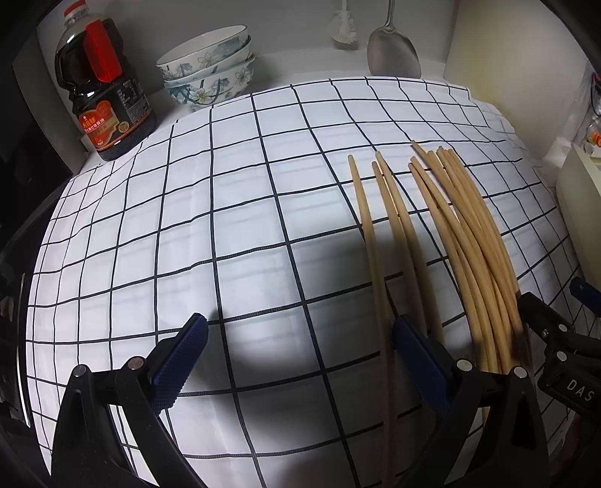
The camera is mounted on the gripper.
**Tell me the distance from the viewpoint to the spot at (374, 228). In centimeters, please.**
14.5 cm

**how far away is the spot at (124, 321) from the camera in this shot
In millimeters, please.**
119 mm

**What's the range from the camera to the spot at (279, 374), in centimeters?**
10.6 cm

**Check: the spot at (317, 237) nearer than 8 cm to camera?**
No

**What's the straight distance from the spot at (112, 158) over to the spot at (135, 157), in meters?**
0.066 m

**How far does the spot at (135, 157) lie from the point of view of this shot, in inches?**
7.6 in

